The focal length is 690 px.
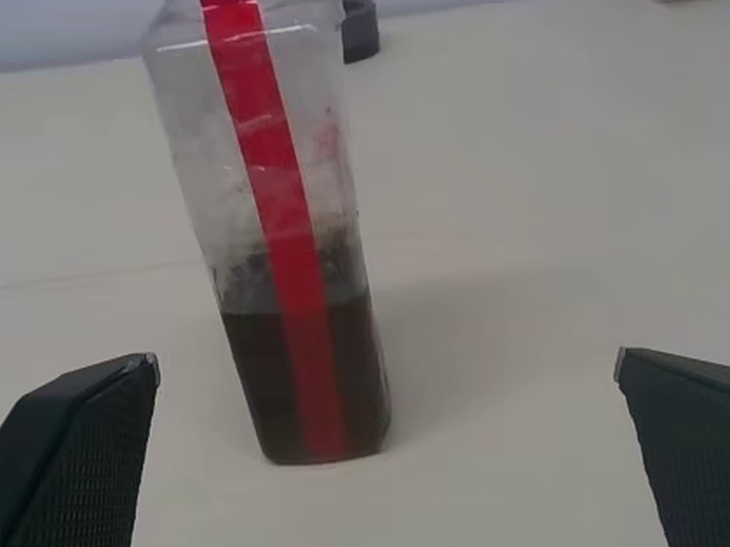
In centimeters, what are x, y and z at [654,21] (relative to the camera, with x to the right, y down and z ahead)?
(23.1, -20.1, 57.0)

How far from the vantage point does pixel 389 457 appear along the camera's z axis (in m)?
0.219

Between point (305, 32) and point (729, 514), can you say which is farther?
point (305, 32)

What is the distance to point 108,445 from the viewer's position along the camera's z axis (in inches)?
3.16

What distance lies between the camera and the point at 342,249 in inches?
7.40

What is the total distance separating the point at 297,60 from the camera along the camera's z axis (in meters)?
0.160

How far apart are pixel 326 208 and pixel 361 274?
26mm

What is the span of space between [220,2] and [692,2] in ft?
1.868

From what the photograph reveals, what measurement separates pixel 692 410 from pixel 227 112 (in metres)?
0.121

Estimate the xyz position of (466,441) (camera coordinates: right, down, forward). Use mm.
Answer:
(32, 53, 219)

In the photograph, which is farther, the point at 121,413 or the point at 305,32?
the point at 305,32

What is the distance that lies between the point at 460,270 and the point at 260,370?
0.404 ft

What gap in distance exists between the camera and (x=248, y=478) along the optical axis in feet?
0.716

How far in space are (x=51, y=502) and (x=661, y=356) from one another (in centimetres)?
7.9

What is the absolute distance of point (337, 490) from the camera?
0.688 ft

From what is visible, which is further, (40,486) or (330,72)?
(330,72)

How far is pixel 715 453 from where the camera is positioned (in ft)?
0.256

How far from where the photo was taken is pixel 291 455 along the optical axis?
0.218m

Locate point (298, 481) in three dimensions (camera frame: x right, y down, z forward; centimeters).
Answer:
(-2.1, 6.5, 21.4)

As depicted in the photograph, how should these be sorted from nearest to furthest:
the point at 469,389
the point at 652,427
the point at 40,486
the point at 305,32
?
the point at 40,486
the point at 652,427
the point at 305,32
the point at 469,389

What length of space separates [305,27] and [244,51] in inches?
0.58

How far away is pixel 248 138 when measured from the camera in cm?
16.7

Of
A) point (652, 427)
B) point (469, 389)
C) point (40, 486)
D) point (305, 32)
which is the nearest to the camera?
point (40, 486)
